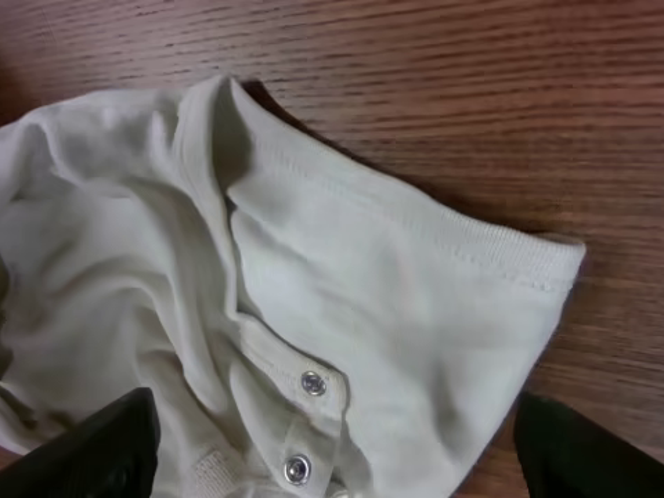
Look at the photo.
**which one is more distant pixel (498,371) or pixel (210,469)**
pixel (210,469)

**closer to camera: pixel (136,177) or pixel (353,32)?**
pixel (353,32)

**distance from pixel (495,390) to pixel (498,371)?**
about 0.3 in

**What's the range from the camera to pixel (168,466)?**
about 7.6 in

